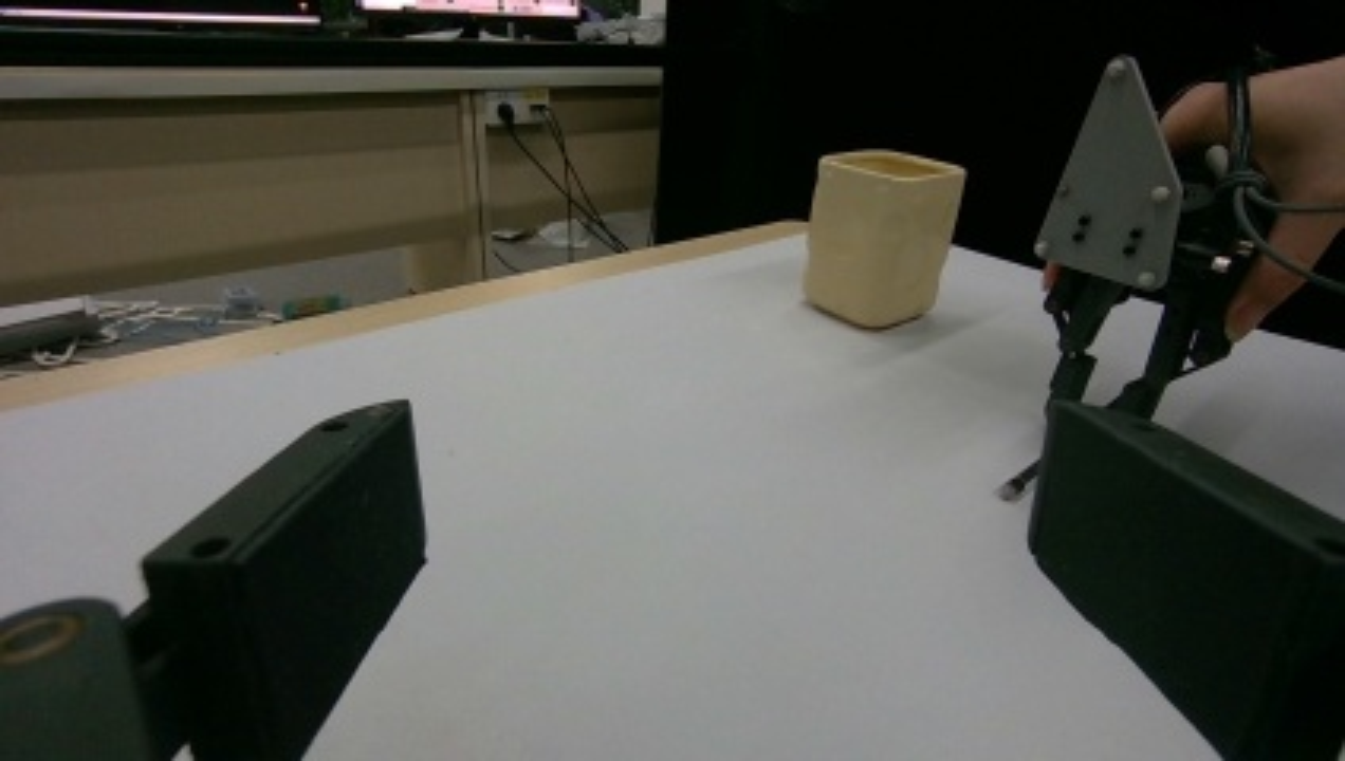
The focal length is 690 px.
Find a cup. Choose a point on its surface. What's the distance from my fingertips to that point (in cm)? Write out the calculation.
Where the fingertips would meet: at (730, 426), depth ~ 11.4 cm
Cup: at (880, 239), depth ~ 46.5 cm
Forward = object depth - fingertip depth = 46.5 - 11.4 = 35.1 cm
Right of the fingertips ~ 13.1 cm
Down from the fingertips ~ -10.3 cm
Total distance = sqrt(forward**2 + right**2 + down**2) = sqrt(35.1**2 + 13.1**2 + (-10.3)**2) = 38.9 cm
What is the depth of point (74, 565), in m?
0.25
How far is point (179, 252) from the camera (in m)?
1.34
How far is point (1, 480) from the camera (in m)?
0.29
